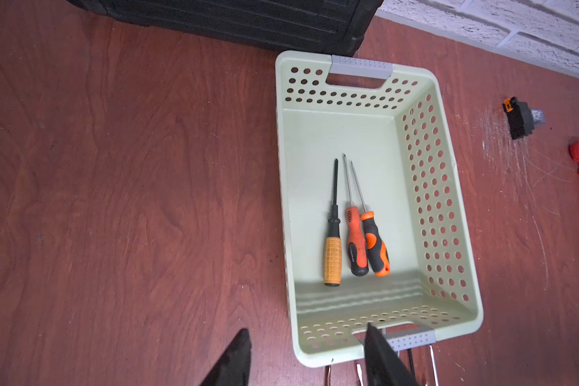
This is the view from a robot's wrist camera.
The horizontal offset in the image from the tool tip to the pale green bin at pixel column 341, row 134 is 5 cm right.
The TCP, moving up or down in the tool frame to center on the pale green bin at pixel column 341, row 134, needs to go 2 cm up.
In the pointing direction, the distance still to close between the jaws and the pale green bin at pixel column 341, row 134 is 28 cm.
